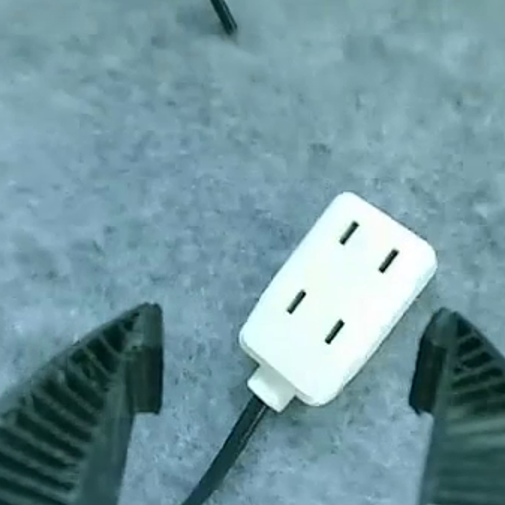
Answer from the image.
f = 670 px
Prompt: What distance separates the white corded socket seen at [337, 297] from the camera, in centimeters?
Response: 16.6 centimeters

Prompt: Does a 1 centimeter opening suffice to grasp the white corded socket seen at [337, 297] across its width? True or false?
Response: False

